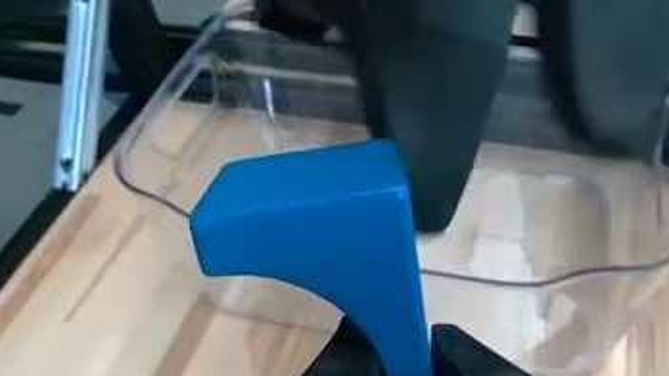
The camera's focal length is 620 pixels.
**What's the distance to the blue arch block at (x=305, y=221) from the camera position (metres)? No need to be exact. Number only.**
0.08

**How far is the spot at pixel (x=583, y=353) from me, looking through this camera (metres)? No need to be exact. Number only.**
0.31

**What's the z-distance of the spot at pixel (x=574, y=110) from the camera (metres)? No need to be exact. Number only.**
0.08

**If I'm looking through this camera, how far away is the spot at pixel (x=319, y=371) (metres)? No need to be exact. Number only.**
0.08

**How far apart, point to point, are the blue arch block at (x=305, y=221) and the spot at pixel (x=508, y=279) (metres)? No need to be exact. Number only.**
0.29

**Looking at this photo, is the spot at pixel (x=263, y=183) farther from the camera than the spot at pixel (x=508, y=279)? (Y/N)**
N

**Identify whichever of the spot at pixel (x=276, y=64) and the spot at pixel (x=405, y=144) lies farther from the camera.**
spot at pixel (x=276, y=64)

